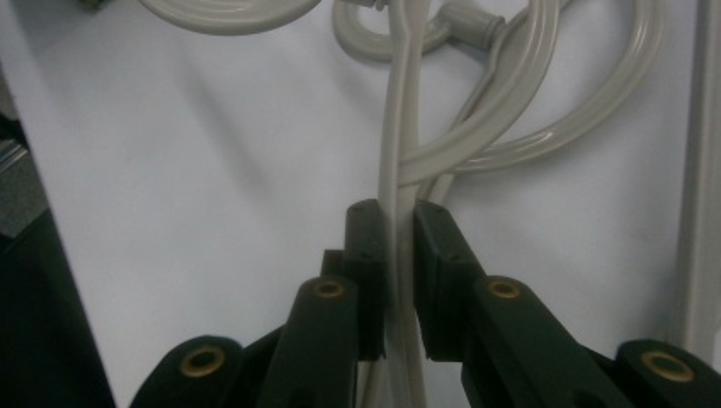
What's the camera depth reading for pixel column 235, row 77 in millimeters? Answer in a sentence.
From the viewpoint of this photo, pixel column 235, row 77 is 183 millimetres away.
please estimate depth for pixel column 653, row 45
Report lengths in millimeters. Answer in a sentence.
The distance between the lens and pixel column 653, row 45 is 131 millimetres.
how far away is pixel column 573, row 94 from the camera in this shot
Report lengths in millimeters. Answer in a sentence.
The camera depth at pixel column 573, row 94 is 144 millimetres.
